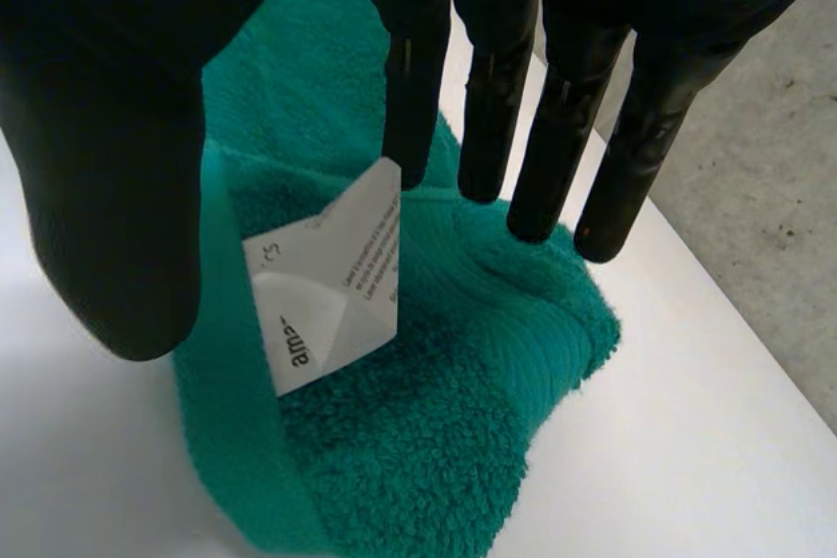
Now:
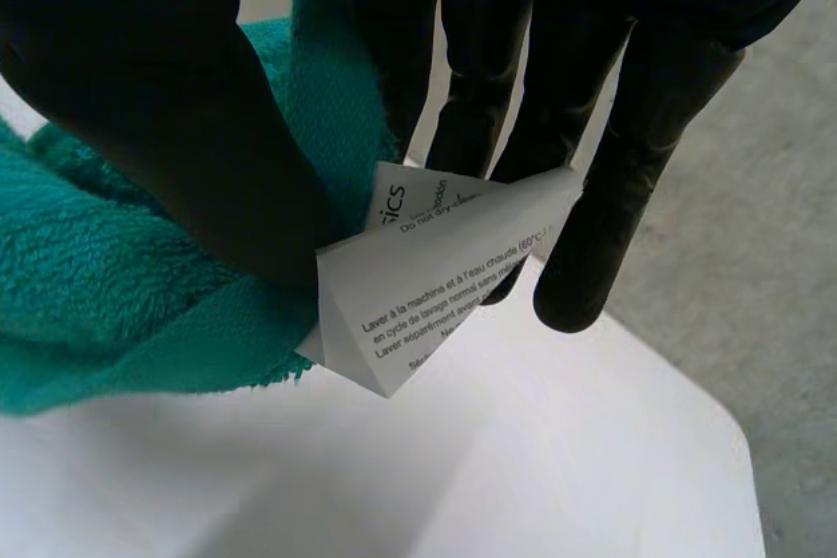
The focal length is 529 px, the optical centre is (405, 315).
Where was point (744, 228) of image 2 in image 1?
out of view
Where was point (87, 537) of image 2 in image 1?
out of view
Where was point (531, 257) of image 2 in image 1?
[790, 382]
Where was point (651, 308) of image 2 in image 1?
out of view
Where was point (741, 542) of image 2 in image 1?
out of view
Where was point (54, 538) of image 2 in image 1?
out of view
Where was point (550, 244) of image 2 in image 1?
[824, 375]
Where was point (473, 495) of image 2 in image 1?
out of view
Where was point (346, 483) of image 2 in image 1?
out of view
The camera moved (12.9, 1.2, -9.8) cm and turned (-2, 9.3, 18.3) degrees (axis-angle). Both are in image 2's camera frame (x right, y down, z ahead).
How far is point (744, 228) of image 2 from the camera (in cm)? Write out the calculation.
In image 1: out of view, so can't triangulate
Depth ≈ 54.9 cm
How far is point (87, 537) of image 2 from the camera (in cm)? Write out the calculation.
In image 1: out of view, so can't triangulate
Depth ≈ 20.9 cm
